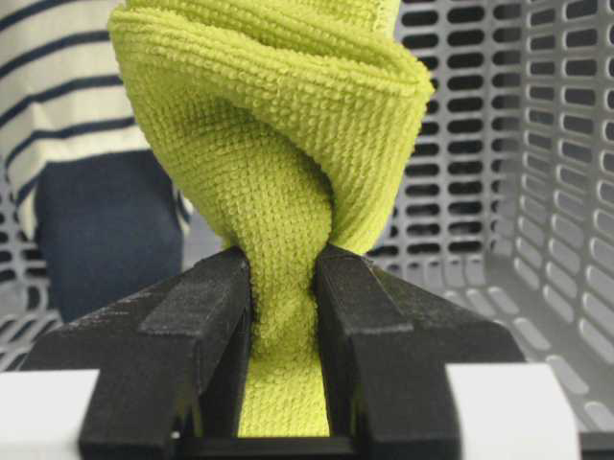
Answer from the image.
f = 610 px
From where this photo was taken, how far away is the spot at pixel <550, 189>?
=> Seen from the camera, the spot at pixel <550, 189> lies at a depth of 13.5 inches.
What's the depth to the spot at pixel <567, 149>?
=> The spot at pixel <567, 149> is at a depth of 12.9 inches.
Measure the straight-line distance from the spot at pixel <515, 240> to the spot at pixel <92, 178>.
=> In the real scene, the spot at pixel <515, 240> and the spot at pixel <92, 178> are separated by 10.2 inches, point to point.
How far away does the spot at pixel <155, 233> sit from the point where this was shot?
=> In camera coordinates, the spot at pixel <155, 233> has a depth of 13.0 inches.
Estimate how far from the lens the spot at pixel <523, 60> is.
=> The distance between the lens and the spot at pixel <523, 60> is 14.1 inches.
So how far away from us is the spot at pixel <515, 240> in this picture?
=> The distance from the camera to the spot at pixel <515, 240> is 15.3 inches.
